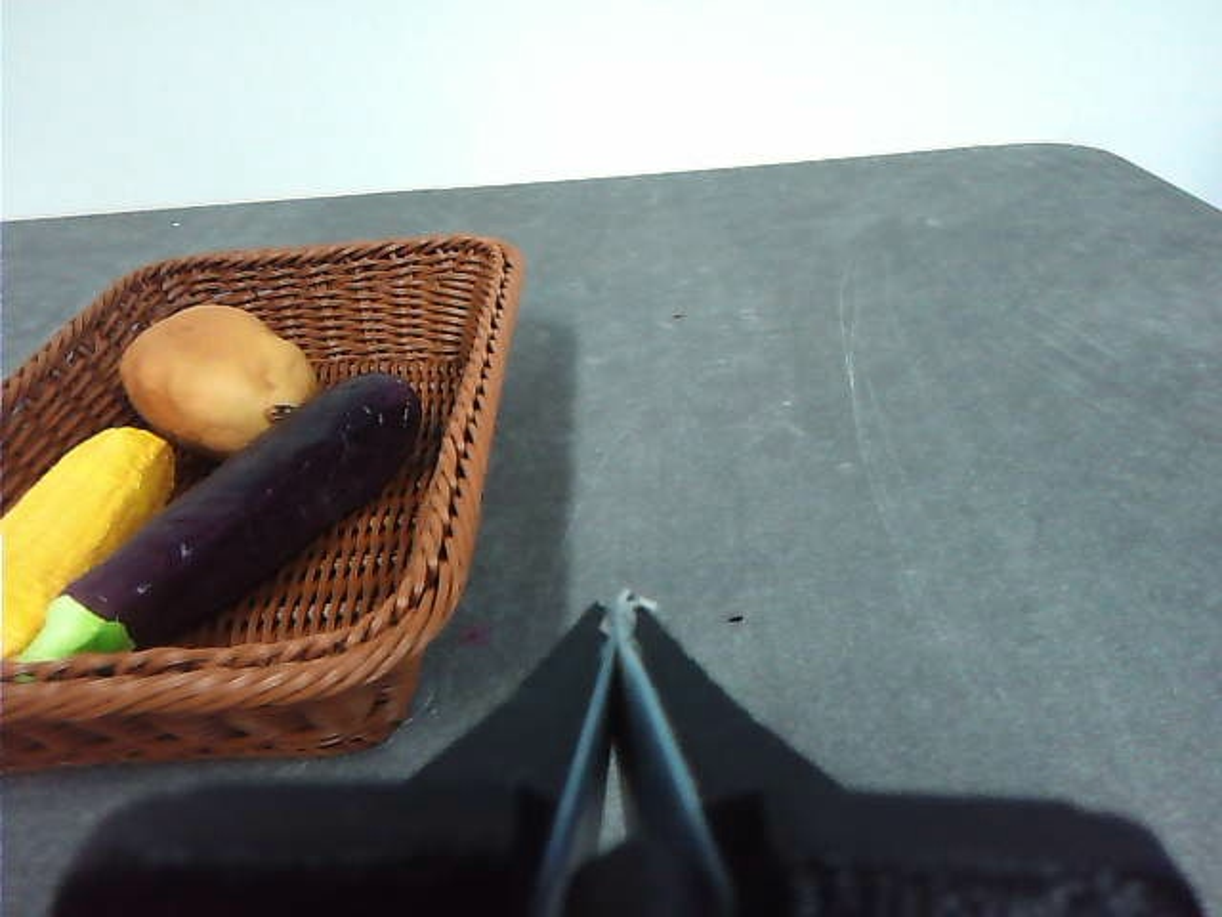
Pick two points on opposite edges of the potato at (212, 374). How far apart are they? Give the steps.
True span: about 5.7 cm
Endpoints: (147, 423), (271, 331)
Span in the image = sqrt((271 - 147)^2 + (423 - 331)^2) = 154 px
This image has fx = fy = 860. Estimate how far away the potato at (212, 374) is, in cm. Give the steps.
Distance = focal length * true span / span in the image = 860 * 5.7 / 154 = 31.8 cm
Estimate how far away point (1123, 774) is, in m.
0.235
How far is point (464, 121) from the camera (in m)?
0.694
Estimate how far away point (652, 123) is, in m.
0.702
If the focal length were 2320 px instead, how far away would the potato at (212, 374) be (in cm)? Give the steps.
Distance = focal length * true span / span in the image = 2320 * 5.7 / 154 = 85.9 cm
